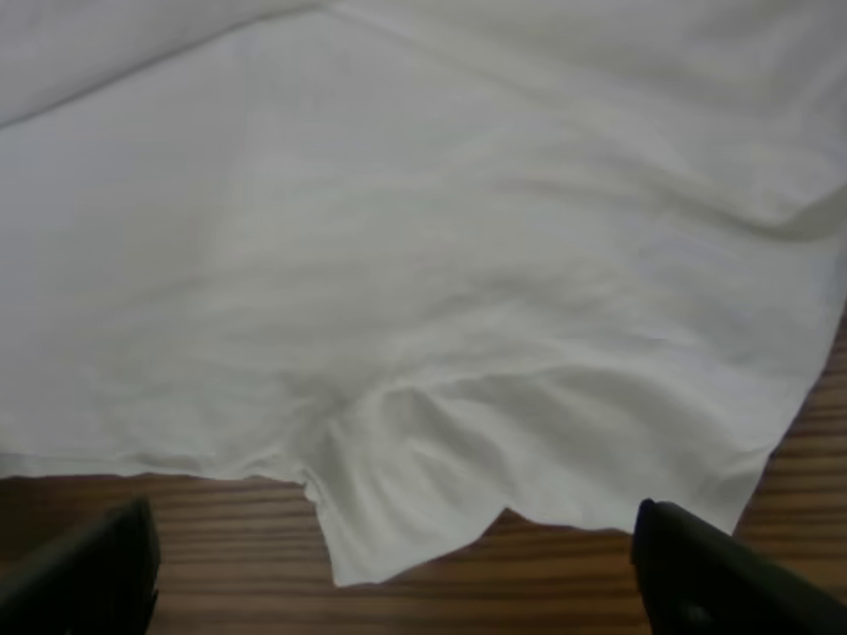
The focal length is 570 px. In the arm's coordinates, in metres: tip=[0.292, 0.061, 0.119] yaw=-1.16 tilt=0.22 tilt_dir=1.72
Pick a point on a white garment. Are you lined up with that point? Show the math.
White garment: at (410, 261)
Going straight down, the gripper lands at: (483, 285)
Offset right in the picture ≈ -0.029 m
Offset up in the picture ≈ 0.007 m
Picture right, in the arm's axes = (cos(yaw), sin(yaw)) = (cos(-1.16), sin(-1.16)) = (0.399, -0.917)
Picture up, in the arm's axes = (-sin(yaw), cos(yaw)) = (0.917, 0.399)
Move = offset right · picture right + offset up · picture up = -0.029 · (0.399, -0.917) + 0.007 · (0.917, 0.399) = (-0.005, 0.029) m
Target = tip + move = (0.292, 0.061) + (-0.005, 0.029) = (0.287, 0.090) m
Length of the move = √((-0.005)² + 0.029²) = 0.029 m
Lined up (within 0.02 m)? 0.029 ≥ 0.02, so no
